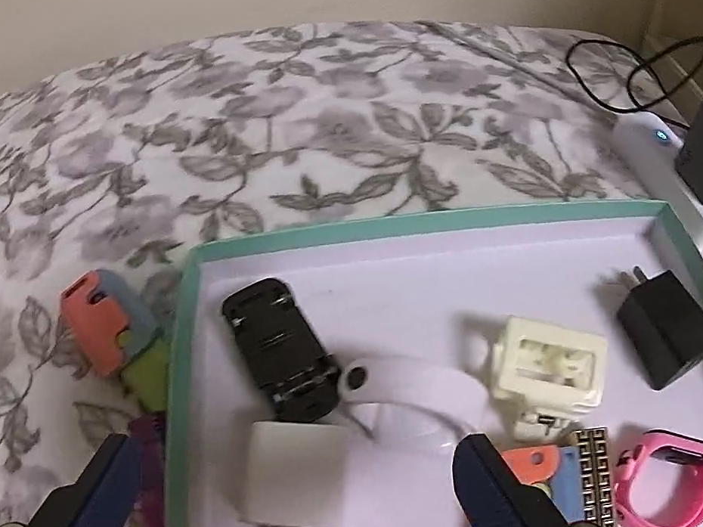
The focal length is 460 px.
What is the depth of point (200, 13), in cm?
41.8
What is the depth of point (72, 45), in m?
0.441
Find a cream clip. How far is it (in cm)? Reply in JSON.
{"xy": [549, 364], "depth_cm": 17.7}
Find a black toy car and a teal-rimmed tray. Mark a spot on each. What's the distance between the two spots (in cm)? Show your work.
Black toy car: pixel (281, 349), depth ≈ 20.1 cm
Teal-rimmed tray: pixel (417, 224), depth ≈ 22.9 cm
Gap across the image ≈ 9.2 cm
Depth gap = 22.9 - 20.1 = 2.8 cm
Straight-line distance = √(gap across the image² + depth gap²) = √(9.2² + 2.8²) = 9.6 cm
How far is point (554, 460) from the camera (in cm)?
15.5
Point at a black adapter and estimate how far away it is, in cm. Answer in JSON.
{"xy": [667, 330], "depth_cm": 17.0}
